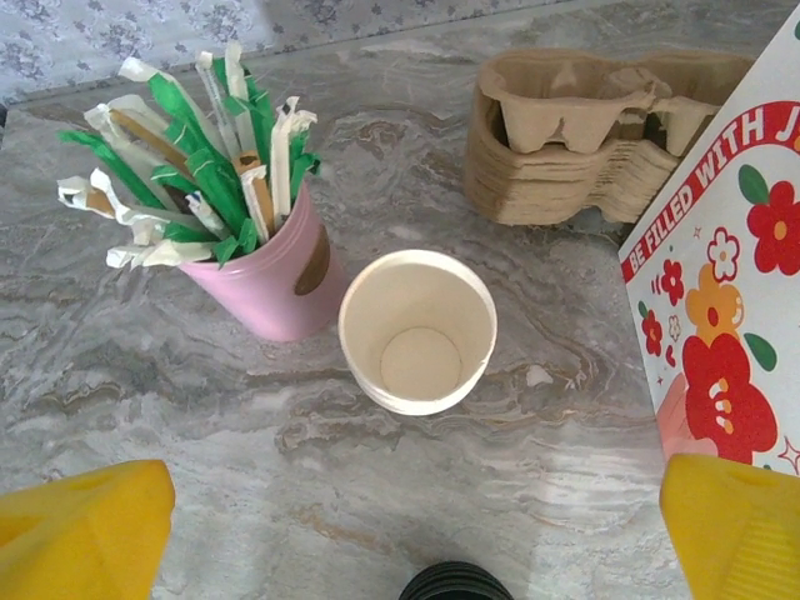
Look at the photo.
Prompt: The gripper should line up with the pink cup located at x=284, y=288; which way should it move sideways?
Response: left

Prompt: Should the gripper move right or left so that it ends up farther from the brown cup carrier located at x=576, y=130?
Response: left

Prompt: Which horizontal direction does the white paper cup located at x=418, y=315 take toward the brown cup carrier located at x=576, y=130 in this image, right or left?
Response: right

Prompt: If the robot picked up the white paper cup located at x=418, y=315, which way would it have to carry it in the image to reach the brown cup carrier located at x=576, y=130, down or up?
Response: up

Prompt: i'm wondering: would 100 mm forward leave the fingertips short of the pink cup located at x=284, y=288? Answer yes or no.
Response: yes

